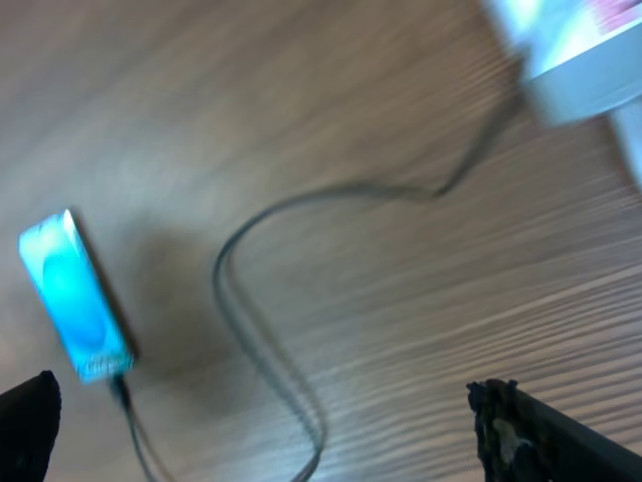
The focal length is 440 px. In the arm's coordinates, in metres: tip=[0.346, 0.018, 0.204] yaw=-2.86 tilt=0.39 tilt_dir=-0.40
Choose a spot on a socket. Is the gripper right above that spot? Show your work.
Socket: at (587, 54)
Spot straight below the gripper: (365, 234)
Error right in the picture ≈ 0.109 m
Error up in the picture ≈ 0.103 m
Picture right, in the arm's axes = (cos(yaw), sin(yaw)) = (cos(-2.86), sin(-2.86)) = (-0.961, -0.278)
Picture up, in the arm's axes = (-sin(yaw), cos(yaw)) = (0.278, -0.961)
Move = error right × picture right + error up × picture up = 0.109 × (-0.961, -0.278) + 0.103 × (0.278, -0.961) = (-0.076, -0.129) m
Goal = tip + move = (0.346, 0.018) + (-0.076, -0.129) = (0.270, -0.111) m
Distance to move = √((-0.076)² + (-0.129)²) = 0.150 m
Lined up (within 0.02 m)? 0.150 ≥ 0.02, so no
